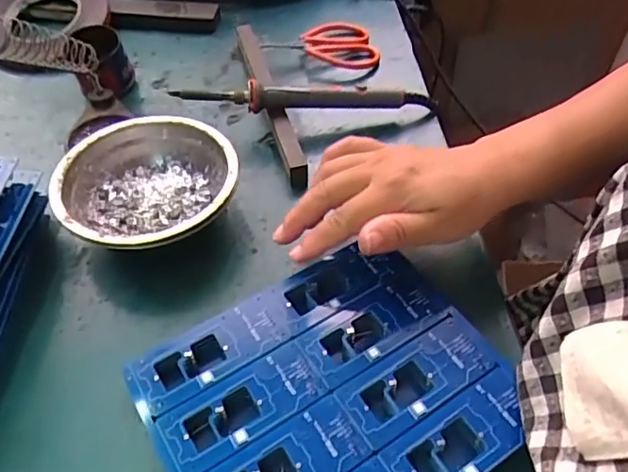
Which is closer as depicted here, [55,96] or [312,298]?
[312,298]

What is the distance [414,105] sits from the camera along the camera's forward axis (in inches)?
18.81

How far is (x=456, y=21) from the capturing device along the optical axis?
74.8 cm

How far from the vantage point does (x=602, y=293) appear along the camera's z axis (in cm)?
25.8

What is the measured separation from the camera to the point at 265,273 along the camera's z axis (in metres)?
0.388

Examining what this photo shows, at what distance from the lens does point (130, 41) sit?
1.777ft

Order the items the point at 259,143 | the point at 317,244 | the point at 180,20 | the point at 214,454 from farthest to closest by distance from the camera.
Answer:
the point at 180,20, the point at 259,143, the point at 317,244, the point at 214,454

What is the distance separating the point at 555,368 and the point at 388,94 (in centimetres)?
27.4

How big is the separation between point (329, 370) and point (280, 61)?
1.068 feet

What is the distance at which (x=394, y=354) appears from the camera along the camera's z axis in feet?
1.072

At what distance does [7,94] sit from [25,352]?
282 millimetres

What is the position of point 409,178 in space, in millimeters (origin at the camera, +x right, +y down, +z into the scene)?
(56, -33, 320)

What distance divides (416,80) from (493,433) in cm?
33.2

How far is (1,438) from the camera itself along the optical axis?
31.6 centimetres

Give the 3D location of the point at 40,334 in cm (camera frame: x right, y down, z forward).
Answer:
(-17.9, 6.4, 35.6)

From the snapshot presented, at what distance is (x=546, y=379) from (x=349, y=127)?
286 mm

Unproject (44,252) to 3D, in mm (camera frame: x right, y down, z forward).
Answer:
(-195, 12, 395)

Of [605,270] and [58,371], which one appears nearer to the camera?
[605,270]

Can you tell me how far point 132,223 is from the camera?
1.316 feet

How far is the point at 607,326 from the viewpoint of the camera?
0.247 metres

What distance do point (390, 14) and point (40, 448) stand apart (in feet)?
1.626

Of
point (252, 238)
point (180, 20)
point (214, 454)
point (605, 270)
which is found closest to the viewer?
point (605, 270)
